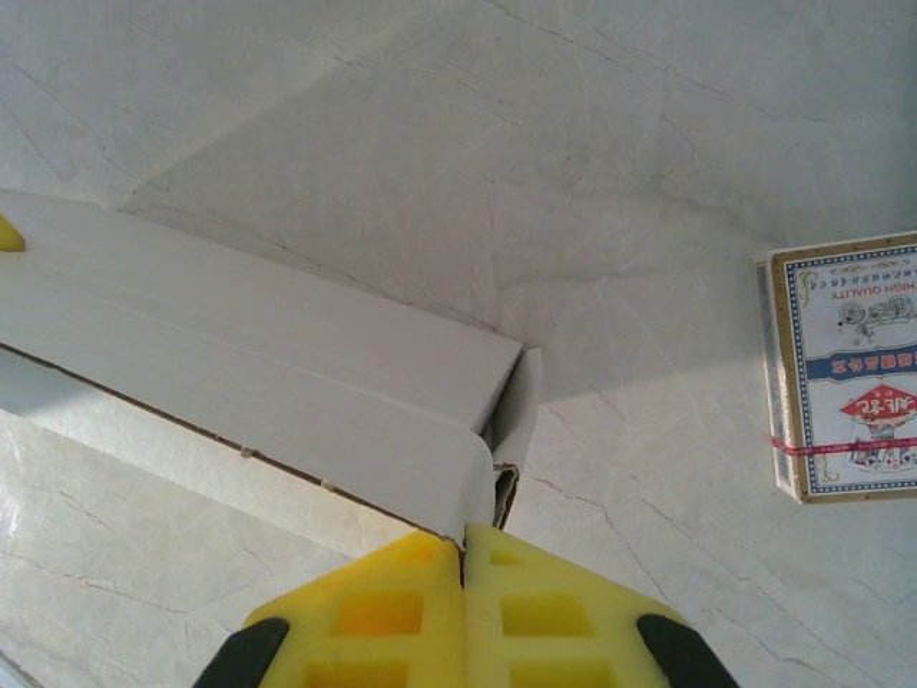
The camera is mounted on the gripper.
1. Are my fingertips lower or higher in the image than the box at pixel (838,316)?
lower
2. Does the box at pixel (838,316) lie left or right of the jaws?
right
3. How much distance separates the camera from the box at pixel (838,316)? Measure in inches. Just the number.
7.4
